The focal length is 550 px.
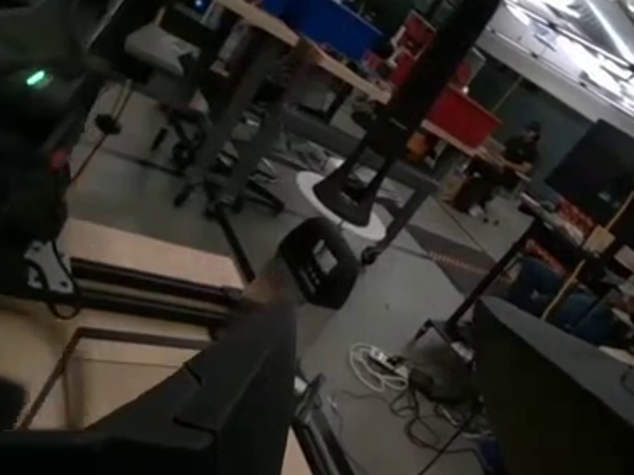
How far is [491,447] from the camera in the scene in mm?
2452

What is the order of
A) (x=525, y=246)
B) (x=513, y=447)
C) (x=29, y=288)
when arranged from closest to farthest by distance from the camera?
(x=513, y=447) → (x=29, y=288) → (x=525, y=246)

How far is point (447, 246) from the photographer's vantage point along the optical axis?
480.5cm

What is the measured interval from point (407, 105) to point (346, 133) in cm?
85.0

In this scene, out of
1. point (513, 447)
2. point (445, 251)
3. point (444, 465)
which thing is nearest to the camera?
point (513, 447)

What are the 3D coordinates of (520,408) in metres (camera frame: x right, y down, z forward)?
(0.031, 0.026, 0.083)

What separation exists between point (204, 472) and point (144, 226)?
2.457m

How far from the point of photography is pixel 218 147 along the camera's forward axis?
9.165 feet

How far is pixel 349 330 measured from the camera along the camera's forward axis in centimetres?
272.4

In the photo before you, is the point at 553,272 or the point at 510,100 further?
the point at 510,100

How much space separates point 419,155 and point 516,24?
3098mm

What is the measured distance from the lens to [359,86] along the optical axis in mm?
2580

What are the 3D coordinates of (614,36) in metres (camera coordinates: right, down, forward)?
(2.894, -1.960, 5.152)

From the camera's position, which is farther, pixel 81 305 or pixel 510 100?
pixel 510 100

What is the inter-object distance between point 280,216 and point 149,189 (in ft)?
2.875

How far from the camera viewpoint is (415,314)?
130.94 inches

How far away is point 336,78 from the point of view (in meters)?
2.776

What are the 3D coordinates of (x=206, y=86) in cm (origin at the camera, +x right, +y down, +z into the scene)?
(-60.0, -82.4, 298.2)

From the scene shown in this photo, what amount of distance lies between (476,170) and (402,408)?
3969 millimetres

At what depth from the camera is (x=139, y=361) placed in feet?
1.513

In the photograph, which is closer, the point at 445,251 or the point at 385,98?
the point at 385,98

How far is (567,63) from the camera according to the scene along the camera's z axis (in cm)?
536.4

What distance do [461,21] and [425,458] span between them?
5.485 ft
